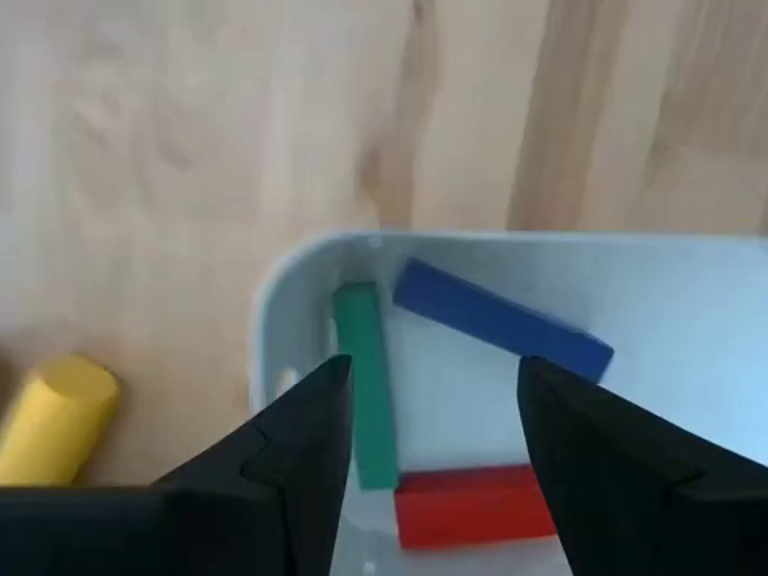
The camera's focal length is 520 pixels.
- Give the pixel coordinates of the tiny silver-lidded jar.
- no tiny silver-lidded jar in this image
- At which pixel can you see a green bar, and how far away, in mm?
- (x=367, y=384), 195 mm
- Can you see a red bar?
- yes
- Give the depth of the blue bar relative to the camera. In mm, please.
- 194 mm
